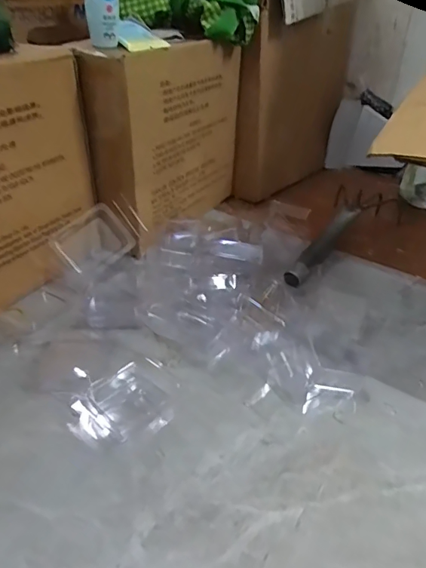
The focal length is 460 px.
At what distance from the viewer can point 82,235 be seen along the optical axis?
64.7 centimetres

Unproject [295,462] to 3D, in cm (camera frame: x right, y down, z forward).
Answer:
(7.1, 15.3, 40.2)

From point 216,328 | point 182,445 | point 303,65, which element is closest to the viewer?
point 182,445

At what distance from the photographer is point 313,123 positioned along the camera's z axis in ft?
3.063

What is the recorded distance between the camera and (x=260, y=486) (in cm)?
38.5

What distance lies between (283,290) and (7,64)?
410 millimetres

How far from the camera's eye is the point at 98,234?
686 millimetres

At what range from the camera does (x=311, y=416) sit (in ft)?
1.458

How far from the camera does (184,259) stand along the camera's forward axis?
58.6 cm

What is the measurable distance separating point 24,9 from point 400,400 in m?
0.734

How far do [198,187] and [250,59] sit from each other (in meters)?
0.224

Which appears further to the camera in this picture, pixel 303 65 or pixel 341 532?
pixel 303 65

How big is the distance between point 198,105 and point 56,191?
0.249 metres

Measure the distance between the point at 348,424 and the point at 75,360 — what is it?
285 millimetres

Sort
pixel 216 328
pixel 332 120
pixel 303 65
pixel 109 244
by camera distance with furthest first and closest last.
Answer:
pixel 332 120, pixel 303 65, pixel 109 244, pixel 216 328

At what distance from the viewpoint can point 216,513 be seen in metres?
0.367

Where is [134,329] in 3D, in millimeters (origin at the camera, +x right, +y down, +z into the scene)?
(-92, 53, 542)

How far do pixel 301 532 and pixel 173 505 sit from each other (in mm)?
101

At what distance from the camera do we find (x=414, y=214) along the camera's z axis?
2.896 feet

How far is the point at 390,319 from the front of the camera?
568 millimetres

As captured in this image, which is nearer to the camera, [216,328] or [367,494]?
[367,494]

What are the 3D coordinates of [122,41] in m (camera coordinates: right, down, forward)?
(-0.113, -0.303, 0.557)
